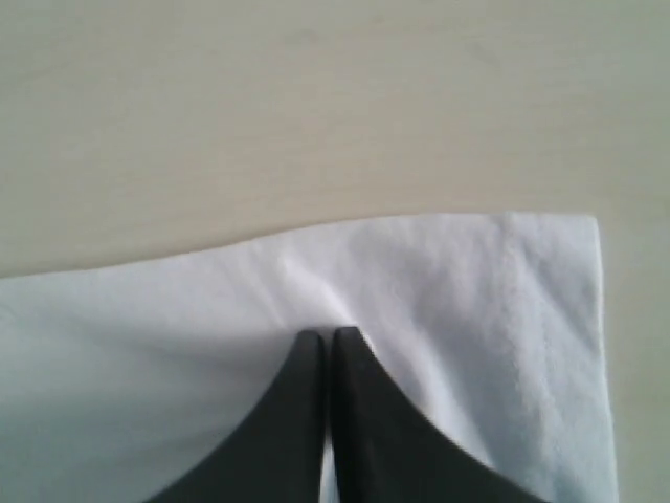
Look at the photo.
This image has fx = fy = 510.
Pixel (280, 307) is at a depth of 12.3 centimetres.
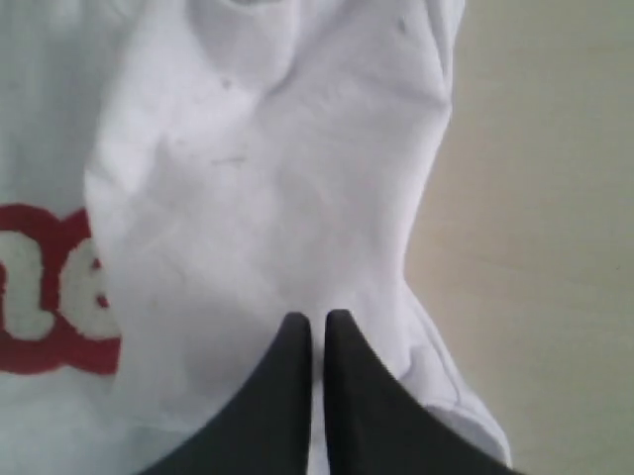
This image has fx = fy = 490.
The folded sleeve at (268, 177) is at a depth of 17.5 centimetres.
